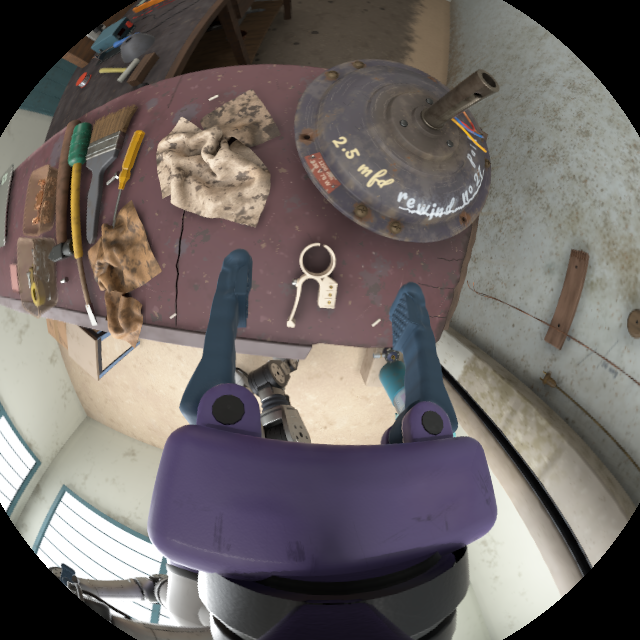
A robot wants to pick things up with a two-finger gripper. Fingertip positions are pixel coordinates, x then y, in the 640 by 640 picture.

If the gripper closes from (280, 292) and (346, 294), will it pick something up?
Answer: Yes

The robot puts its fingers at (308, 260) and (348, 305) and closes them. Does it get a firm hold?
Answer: No

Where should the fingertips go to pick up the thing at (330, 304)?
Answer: [[281, 288], [345, 298]]

